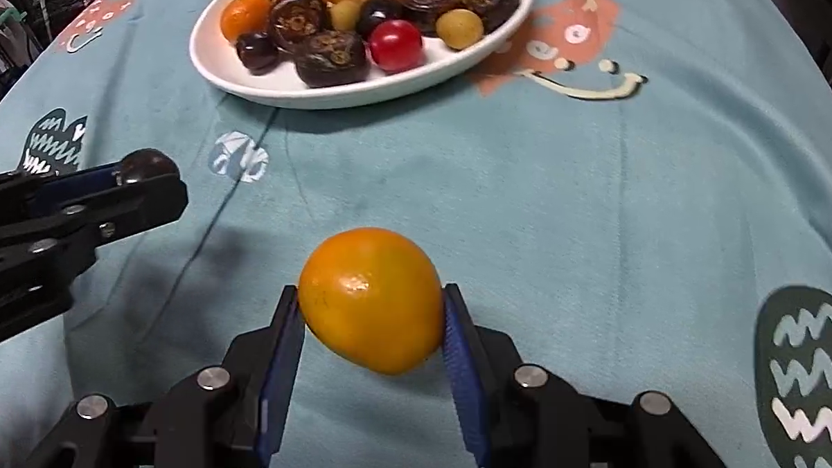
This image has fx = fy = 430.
Query: Can the hand, opened 0.7 inches, get around the orange fruit near (373,298)?
Result: nope
Query: What's the range from the camera to the white oval plate? Tell me briefly.
Result: 8.1 inches, roughly.
Query: Between the dark fruit near (145,167) and the orange fruit near (373,298), which is nearer the lens? Tell me briefly.
Result: Should be the orange fruit.
